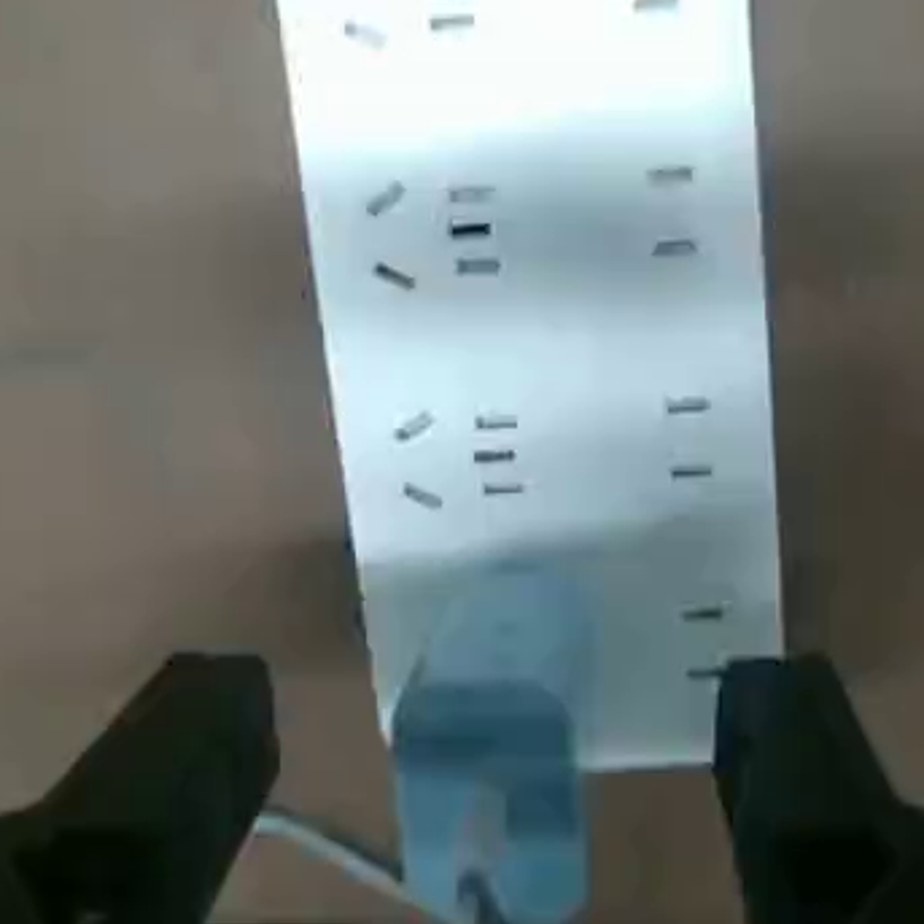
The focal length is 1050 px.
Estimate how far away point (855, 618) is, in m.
0.224
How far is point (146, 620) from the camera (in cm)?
22.2
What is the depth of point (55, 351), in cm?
21.0
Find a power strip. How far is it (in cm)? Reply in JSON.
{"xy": [510, 154], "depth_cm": 18.3}
